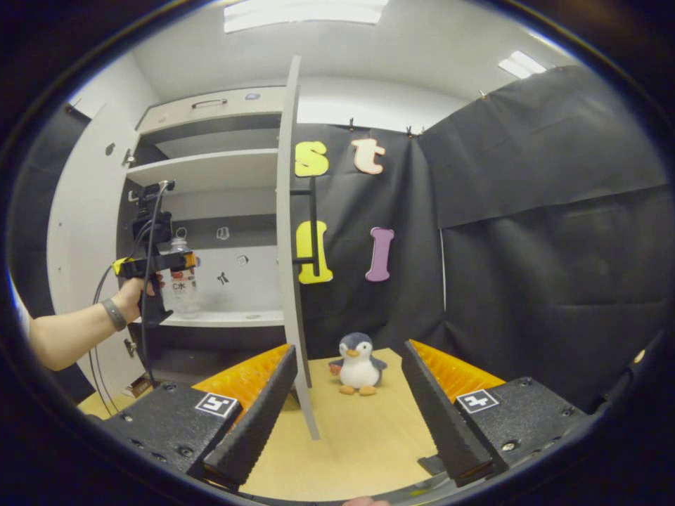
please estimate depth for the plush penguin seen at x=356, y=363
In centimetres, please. 65.5 cm
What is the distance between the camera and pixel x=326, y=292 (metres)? 1.004 m
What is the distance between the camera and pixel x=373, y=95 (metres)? 1.264 m
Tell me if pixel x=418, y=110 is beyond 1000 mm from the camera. Yes
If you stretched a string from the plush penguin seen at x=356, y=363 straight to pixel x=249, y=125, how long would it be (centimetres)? 91.8 cm
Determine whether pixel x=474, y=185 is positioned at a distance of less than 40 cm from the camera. No
